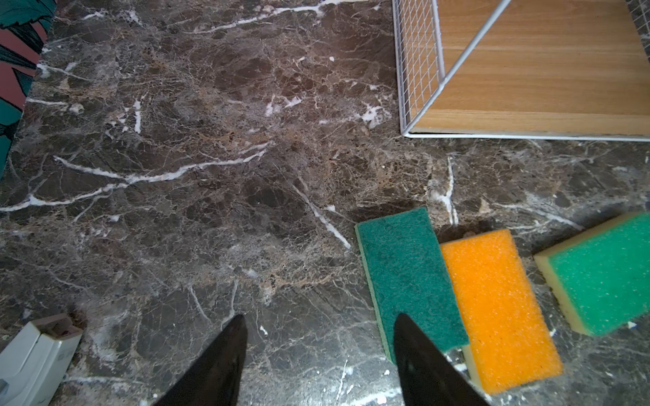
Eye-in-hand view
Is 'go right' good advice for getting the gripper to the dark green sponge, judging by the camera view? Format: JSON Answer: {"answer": "yes"}
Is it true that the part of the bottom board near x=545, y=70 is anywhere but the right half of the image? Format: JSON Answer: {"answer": "no"}
